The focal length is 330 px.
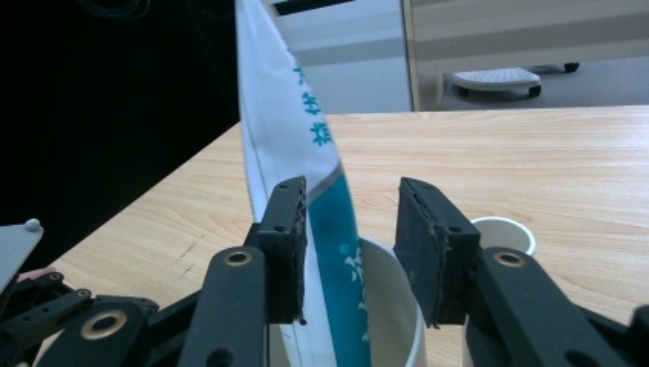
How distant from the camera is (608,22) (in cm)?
99.7

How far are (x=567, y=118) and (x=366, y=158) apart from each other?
20.6 centimetres

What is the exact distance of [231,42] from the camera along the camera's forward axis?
1346 millimetres

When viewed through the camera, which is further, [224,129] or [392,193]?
[224,129]

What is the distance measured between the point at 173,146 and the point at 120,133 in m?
0.219

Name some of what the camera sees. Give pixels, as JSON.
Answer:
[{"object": "sachet", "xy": [311, 184]}, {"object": "cup", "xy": [391, 305]}]

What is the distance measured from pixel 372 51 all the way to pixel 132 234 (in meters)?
1.196

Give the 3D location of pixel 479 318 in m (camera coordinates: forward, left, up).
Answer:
(0.065, -0.031, -0.027)

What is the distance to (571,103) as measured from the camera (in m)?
1.466

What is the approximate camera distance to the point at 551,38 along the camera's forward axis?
3.533 feet

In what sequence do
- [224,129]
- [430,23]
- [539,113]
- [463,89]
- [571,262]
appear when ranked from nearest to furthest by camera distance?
[571,262] < [539,113] < [430,23] < [224,129] < [463,89]

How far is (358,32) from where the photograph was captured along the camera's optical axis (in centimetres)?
129.3

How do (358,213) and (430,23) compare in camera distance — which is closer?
(358,213)

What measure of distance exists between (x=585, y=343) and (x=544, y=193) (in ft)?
0.817

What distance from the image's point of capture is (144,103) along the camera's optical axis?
124.5 cm

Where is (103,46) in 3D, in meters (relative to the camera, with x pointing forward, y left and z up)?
(1.099, 0.734, 0.456)

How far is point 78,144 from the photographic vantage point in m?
1.085

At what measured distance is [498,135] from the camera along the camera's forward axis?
0.339 metres
